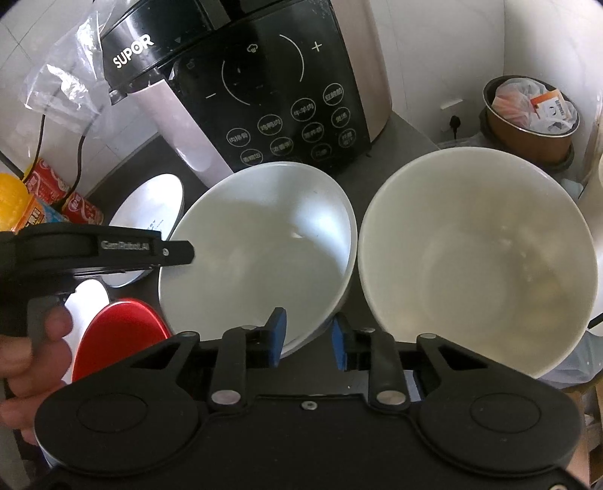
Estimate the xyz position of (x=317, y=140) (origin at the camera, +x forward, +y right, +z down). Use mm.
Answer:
(208, 7, -85)

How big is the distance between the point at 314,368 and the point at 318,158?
0.551 feet

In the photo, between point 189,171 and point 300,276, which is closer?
point 300,276

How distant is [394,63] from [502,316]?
0.535 metres

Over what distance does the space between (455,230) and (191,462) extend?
0.668 feet

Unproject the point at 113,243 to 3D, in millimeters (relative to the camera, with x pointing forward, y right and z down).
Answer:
(124, -104, -3)

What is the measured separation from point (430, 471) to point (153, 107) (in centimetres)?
25.9

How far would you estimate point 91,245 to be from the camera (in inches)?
4.37

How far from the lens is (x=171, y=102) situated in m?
0.170

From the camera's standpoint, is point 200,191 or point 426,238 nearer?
point 426,238

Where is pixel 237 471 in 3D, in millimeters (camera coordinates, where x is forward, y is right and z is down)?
(35, -12, 38)

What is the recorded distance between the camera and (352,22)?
6.03 inches

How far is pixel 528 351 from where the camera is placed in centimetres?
11.8

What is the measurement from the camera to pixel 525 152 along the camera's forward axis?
0.401m

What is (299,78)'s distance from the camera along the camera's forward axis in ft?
0.533

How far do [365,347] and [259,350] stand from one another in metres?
0.036

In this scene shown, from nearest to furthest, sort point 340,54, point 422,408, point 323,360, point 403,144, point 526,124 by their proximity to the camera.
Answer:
point 422,408, point 340,54, point 323,360, point 403,144, point 526,124

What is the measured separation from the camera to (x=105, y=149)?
1.279 feet

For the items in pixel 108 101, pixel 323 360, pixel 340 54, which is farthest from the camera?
pixel 108 101

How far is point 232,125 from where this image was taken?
0.182 meters

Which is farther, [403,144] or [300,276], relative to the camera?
[403,144]

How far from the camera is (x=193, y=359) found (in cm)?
7.6

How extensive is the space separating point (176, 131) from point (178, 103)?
4.6cm
